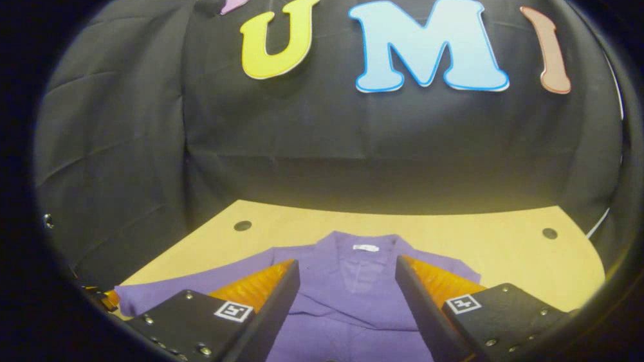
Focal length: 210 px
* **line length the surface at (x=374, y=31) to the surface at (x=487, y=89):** 304 millimeters
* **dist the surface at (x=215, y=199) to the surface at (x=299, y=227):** 550 millimeters
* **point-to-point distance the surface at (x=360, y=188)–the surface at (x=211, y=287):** 435 millimeters
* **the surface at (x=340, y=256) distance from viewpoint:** 370 millimeters
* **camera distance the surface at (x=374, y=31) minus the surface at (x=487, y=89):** 62 millimeters
